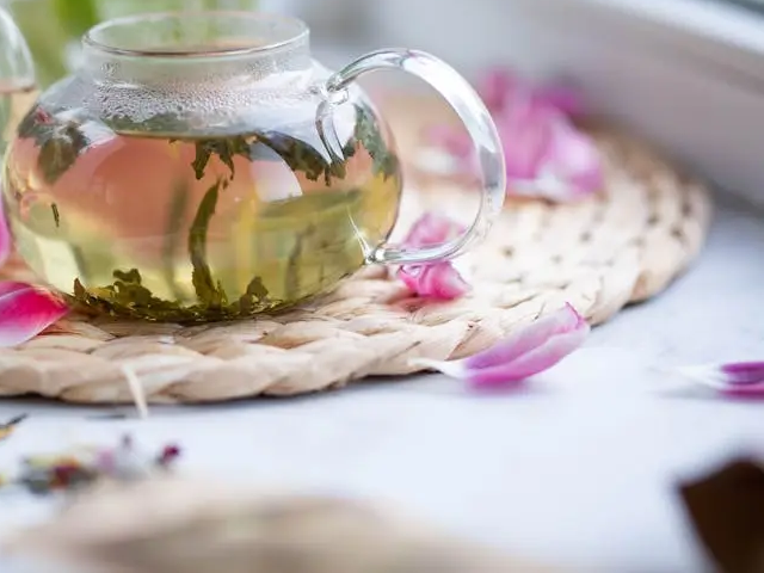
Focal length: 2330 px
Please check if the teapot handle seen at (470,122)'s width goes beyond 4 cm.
Yes.
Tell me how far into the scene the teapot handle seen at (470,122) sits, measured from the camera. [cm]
Maybe 75 cm.
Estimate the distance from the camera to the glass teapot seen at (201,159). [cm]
It's about 73 cm away.
